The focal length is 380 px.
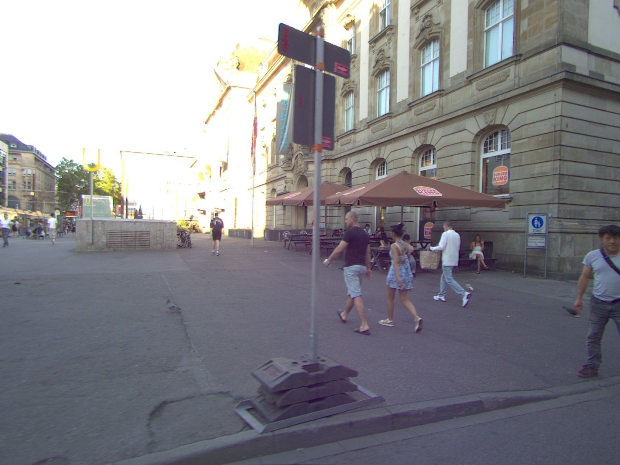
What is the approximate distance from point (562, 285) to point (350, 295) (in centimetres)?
834

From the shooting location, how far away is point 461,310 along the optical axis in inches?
288

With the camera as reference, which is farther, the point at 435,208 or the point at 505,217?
the point at 435,208

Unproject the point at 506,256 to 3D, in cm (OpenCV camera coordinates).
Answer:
(713, 83, 1415)

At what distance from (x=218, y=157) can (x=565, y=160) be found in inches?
1543

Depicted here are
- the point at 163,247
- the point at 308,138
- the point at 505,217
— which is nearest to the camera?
the point at 308,138

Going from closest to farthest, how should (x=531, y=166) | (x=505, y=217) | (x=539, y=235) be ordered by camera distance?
1. (x=539, y=235)
2. (x=531, y=166)
3. (x=505, y=217)

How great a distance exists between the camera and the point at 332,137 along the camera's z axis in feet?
10.7

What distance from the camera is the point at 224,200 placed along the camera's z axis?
4771cm

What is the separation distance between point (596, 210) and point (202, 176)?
1975 inches

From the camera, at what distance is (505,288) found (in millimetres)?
10087

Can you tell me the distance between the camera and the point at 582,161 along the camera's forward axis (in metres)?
13.7

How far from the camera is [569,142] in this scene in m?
13.3

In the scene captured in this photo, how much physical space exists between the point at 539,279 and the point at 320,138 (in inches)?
441

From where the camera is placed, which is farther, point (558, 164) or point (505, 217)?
point (505, 217)

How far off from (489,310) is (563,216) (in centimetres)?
791

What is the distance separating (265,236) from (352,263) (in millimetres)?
21543

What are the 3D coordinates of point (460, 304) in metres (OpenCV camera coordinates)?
(3.04, 1.40, 7.84)

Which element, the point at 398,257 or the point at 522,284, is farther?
the point at 522,284

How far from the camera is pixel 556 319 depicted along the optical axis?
6904mm

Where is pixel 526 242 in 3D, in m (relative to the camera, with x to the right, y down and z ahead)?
(7.06, 0.31, 12.77)

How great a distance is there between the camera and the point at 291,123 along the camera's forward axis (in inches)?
122

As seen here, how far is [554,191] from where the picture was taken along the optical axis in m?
13.0
